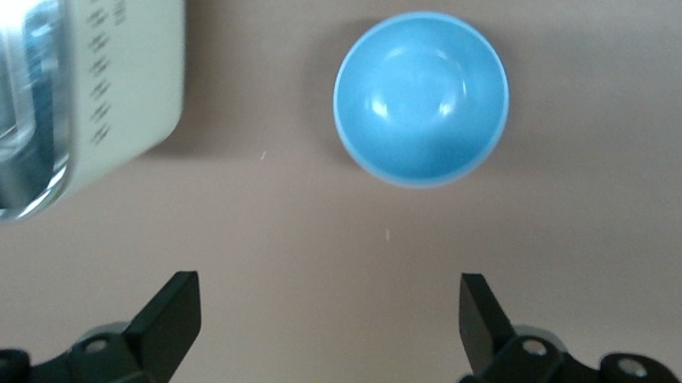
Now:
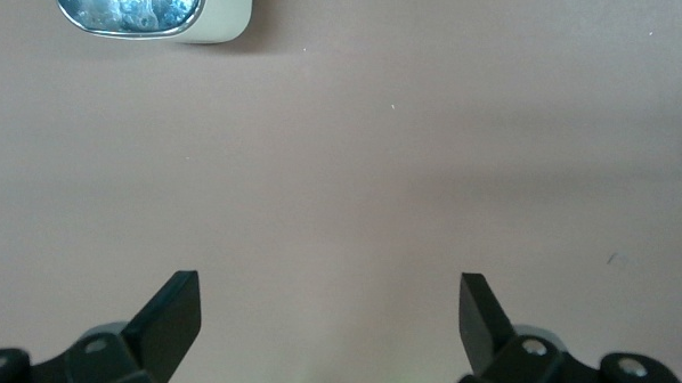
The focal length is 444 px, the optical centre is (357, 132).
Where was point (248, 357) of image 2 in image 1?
out of view
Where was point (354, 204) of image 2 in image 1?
[330, 354]
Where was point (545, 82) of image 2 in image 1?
[597, 207]
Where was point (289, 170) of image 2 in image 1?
[241, 311]
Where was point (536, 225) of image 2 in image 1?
hidden
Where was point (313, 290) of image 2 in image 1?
out of view
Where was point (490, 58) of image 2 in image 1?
[526, 174]
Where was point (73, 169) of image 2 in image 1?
out of view
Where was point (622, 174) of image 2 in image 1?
out of view
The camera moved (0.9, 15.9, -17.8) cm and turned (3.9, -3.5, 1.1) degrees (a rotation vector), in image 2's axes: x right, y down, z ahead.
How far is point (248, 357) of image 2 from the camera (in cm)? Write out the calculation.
Match in image 1: out of view, so can't triangulate
Depth: about 66.4 cm
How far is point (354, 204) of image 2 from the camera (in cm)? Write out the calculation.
Match in image 1: (330, 354)
Lens distortion: small
Without the rotation = (330, 354) rotated by (-3.9, 3.5, -1.1) degrees = (361, 393)
Shift in y = 393 - 204 = 189 px
Pixels from centre = 393 - 132 = 261 px
Depth = (focal length * move down - pixels from centre * move ahead) / shift = (444 * 15.9 - 261 * (-17.8)) / 189 = (7059.6 - (-4645.8)) / 189 = 11705.4 / 189 = 61.9 cm
